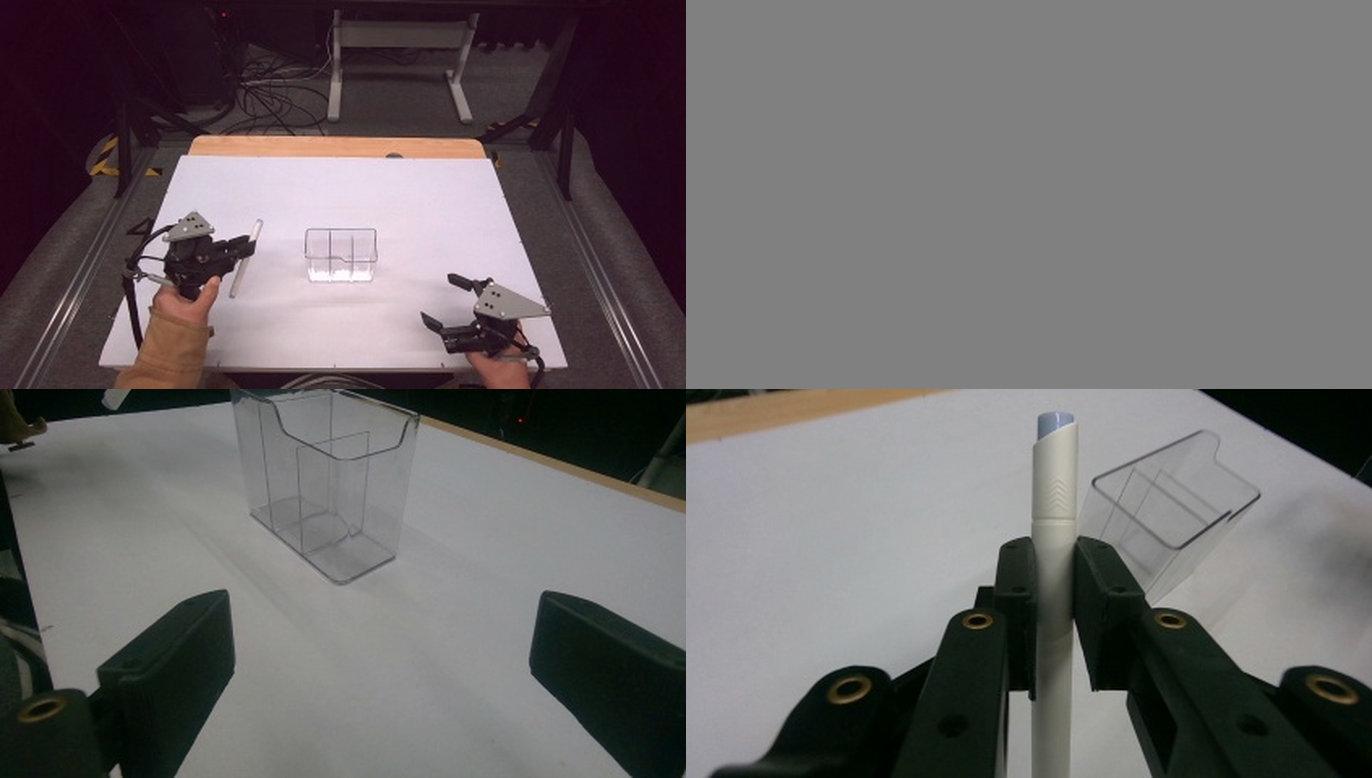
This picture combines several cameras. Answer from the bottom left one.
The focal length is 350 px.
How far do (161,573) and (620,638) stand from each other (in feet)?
0.817

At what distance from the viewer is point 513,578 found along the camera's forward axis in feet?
0.843

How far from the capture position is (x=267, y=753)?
15.1cm

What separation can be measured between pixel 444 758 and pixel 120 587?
0.215 meters

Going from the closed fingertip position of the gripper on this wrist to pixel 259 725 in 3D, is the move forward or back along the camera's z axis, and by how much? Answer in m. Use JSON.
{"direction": "forward", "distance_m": 0.048}

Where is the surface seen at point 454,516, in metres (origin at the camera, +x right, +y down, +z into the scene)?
(0.103, -0.062, 0.324)

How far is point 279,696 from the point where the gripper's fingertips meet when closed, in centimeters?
8.7

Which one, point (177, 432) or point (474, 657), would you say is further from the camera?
point (177, 432)

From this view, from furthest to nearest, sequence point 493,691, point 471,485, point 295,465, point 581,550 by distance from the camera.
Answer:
point 471,485 > point 581,550 > point 295,465 > point 493,691

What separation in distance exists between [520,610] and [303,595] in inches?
5.60

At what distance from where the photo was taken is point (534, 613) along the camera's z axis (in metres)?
0.229

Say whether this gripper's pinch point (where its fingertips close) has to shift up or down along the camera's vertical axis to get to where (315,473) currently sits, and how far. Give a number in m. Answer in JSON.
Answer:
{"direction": "up", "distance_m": 0.069}

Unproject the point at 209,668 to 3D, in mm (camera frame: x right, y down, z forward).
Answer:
(-31, 20, 81)

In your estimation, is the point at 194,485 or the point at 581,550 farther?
the point at 194,485

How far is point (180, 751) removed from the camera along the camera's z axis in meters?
0.069

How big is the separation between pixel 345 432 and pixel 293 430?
0.126ft

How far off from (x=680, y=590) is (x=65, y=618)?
1.349 ft

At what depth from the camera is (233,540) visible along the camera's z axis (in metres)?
0.275

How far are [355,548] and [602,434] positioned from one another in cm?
192.1

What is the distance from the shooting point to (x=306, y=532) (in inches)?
9.40

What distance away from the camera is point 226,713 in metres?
0.164

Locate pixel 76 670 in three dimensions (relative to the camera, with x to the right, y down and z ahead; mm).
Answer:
(-135, 44, 178)

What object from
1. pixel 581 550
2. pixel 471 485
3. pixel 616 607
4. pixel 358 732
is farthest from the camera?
pixel 471 485

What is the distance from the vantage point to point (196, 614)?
7.9 centimetres

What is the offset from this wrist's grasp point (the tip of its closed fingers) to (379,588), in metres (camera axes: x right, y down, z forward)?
(0.016, -0.002, 0.127)

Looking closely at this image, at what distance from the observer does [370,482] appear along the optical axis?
204 mm
